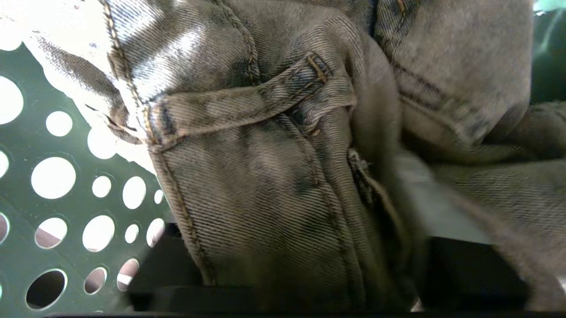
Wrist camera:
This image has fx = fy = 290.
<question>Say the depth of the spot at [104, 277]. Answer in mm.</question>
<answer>I'd say 149 mm.</answer>
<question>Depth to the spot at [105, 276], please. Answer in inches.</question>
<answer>Looks like 5.9 in.</answer>
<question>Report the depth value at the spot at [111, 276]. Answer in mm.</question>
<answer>About 152 mm from the camera.</answer>
